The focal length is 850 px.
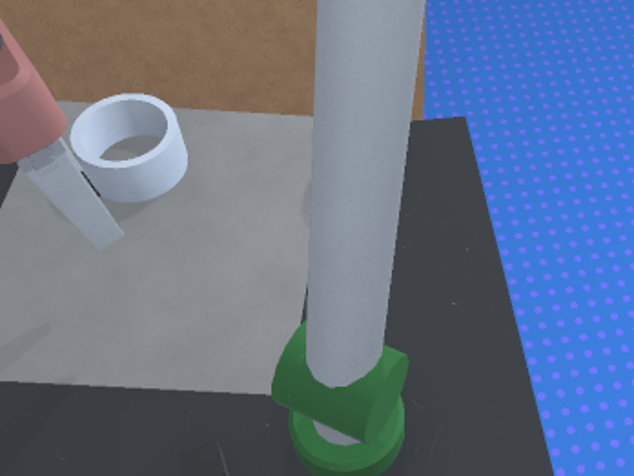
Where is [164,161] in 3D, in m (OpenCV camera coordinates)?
(-0.133, -0.069, 0.800)

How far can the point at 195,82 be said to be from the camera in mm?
1240

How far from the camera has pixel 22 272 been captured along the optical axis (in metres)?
0.78

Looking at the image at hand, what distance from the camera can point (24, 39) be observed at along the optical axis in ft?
3.83

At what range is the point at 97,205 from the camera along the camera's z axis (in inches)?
25.04

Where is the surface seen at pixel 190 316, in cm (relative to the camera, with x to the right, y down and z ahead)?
(-10.3, 6.5, 74.1)

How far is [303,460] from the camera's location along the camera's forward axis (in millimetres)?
636

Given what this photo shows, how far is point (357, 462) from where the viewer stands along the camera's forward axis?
24.20 inches

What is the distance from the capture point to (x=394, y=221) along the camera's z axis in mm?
480

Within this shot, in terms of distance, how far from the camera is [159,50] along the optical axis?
119.0cm

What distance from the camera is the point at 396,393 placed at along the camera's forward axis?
0.60m

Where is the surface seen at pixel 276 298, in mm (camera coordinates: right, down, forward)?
(-33, 51, 744)
